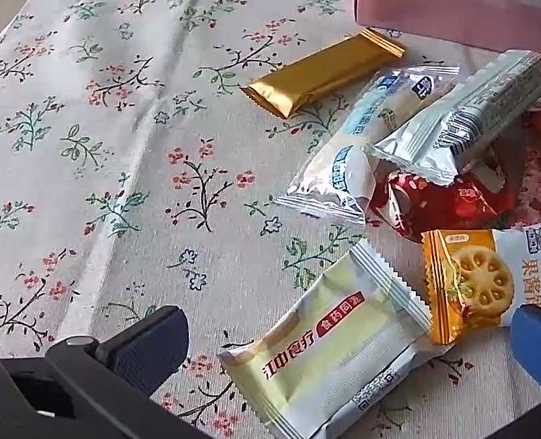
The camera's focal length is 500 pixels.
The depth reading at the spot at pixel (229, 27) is 344 mm.
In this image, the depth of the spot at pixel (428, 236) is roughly 211 mm.
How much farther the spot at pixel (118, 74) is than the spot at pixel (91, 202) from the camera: 54 mm.
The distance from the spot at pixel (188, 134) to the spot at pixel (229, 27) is 104 mm.
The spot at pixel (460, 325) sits 197 mm from the camera.
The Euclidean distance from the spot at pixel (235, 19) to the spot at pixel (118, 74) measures 94 mm.
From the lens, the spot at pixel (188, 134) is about 292 mm away.
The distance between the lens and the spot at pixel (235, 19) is 348 mm.
